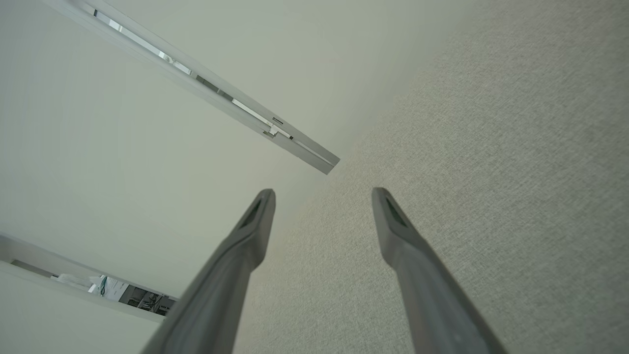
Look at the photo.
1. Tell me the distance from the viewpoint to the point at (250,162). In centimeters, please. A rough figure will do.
82 centimeters.
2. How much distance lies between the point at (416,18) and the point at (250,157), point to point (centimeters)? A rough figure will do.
62 centimeters.
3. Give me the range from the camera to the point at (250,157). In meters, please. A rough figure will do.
0.81 meters.
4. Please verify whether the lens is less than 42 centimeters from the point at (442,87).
Yes.
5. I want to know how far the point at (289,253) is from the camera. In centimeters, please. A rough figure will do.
45 centimeters.
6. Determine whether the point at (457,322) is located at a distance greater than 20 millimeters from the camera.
Yes.
